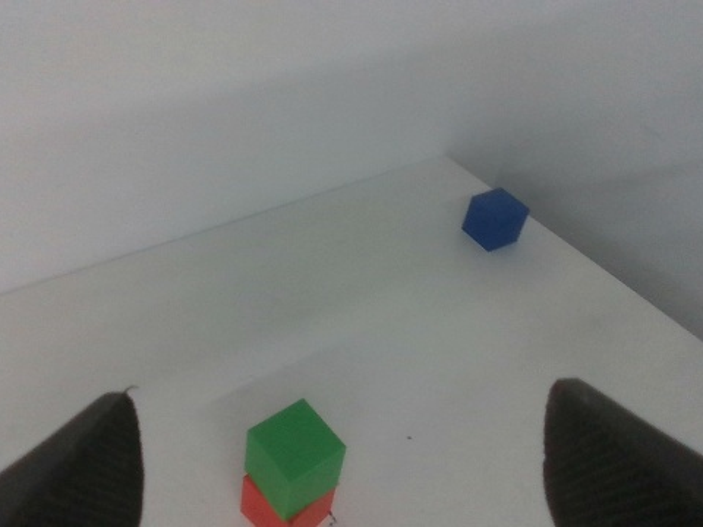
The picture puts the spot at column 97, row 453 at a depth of ten centimetres.
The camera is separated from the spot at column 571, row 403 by eleven centimetres.
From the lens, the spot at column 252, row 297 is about seventy-three centimetres away.
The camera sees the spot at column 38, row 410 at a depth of fifty-seven centimetres.
